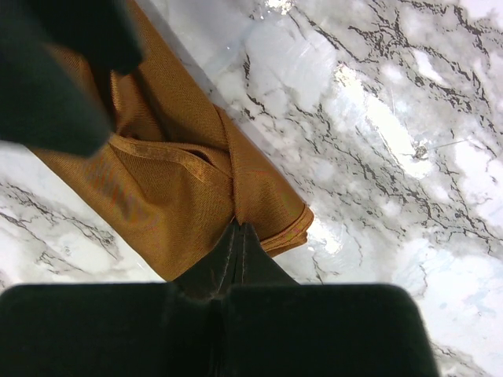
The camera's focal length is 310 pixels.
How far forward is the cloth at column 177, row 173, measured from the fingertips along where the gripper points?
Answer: 1.9 centimeters.
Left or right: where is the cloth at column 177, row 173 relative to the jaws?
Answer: Left.
